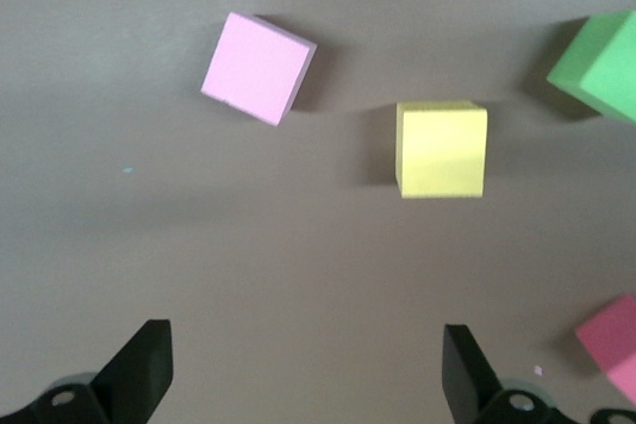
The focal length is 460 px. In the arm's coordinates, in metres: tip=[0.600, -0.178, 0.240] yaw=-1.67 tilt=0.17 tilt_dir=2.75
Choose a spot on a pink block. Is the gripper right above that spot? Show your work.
Pink block: at (260, 62)
Where the gripper would land: (338, 172)
Offset right in the picture ≈ -0.050 m
Offset up in the picture ≈ 0.096 m
Picture right, in the arm's axes = (cos(yaw), sin(yaw)) = (cos(-1.67), sin(-1.67)) = (-0.099, -0.995)
Picture up, in the arm's axes = (-sin(yaw), cos(yaw)) = (0.995, -0.099)
Move = offset right × picture right + offset up × picture up = -0.050 × (-0.099, -0.995) + 0.096 × (0.995, -0.099) = (0.100, 0.040) m
New position = tip + move = (0.600, -0.178) + (0.100, 0.040) = (0.700, -0.138) m
Distance to move = √(0.100² + 0.040²) = 0.108 m
Lined up (within 0.02 m)? 0.108 ≥ 0.02, so no
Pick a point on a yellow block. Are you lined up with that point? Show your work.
Yellow block: at (441, 133)
Where the gripper would land: (338, 172)
Offset right in the picture ≈ 0.077 m
Offset up in the picture ≈ 0.044 m
Picture right, in the arm's axes = (cos(yaw), sin(yaw)) = (cos(-1.67), sin(-1.67)) = (-0.099, -0.995)
Picture up, in the arm's axes = (-sin(yaw), cos(yaw)) = (0.995, -0.099)
Move = offset right × picture right + offset up × picture up = 0.077 × (-0.099, -0.995) + 0.044 × (0.995, -0.099) = (0.036, -0.081) m
New position = tip + move = (0.600, -0.178) + (0.036, -0.081) = (0.636, -0.259) m
Distance to move = √(0.036² + (-0.081)²) = 0.089 m
Lined up (within 0.02 m)? 0.089 ≥ 0.02, so no
